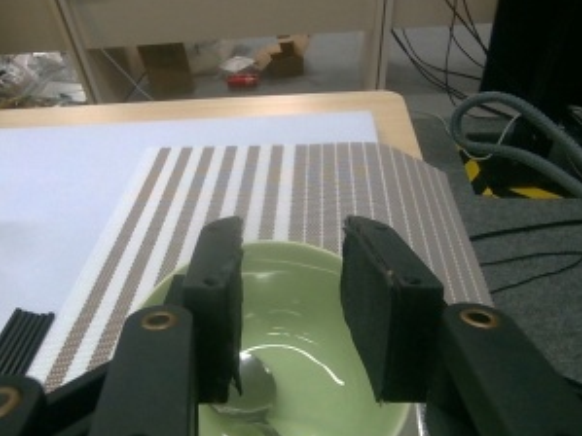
Tell me the distance from the camera to pixel <211, 26>. Answer in a sentence. The camera is 1603 mm from pixel <211, 26>.
Is pixel <193, 53> nearer to the camera than pixel <279, 326>, or the other way round? Tell me briefly. Should be pixel <279, 326>.
Checking: how far is pixel <102, 180> from my camera right now? Tell me briefly. Maybe 383 mm.
